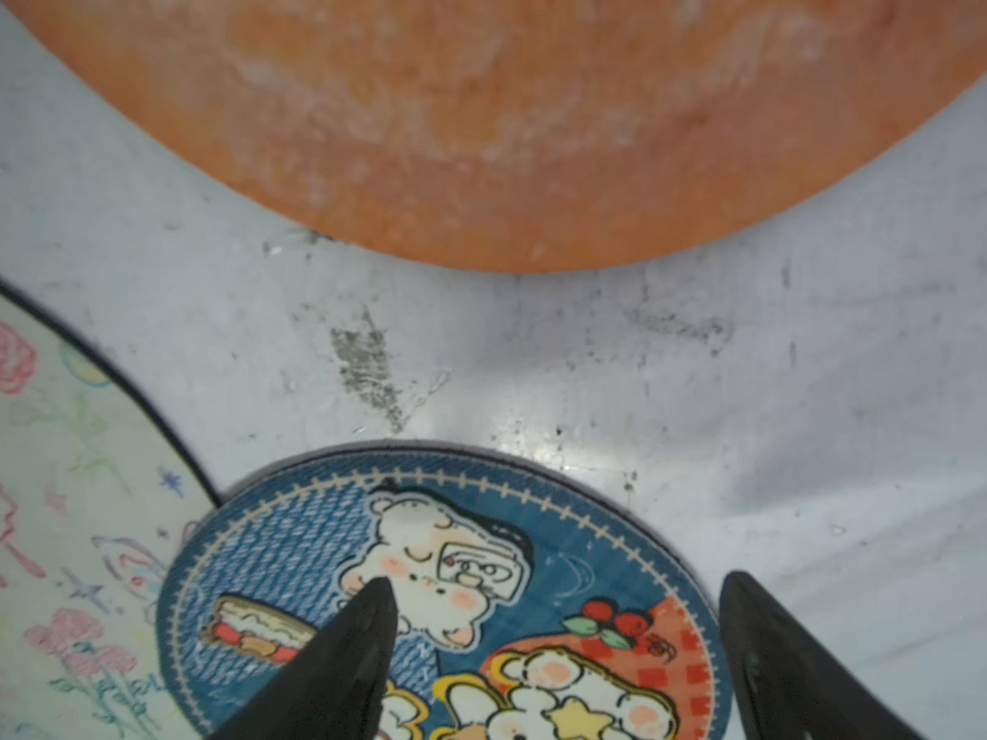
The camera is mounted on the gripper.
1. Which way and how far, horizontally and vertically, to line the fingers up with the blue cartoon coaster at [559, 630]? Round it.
Right 0 cm, then down 4 cm.
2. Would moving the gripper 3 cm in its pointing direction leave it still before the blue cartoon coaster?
Nope.
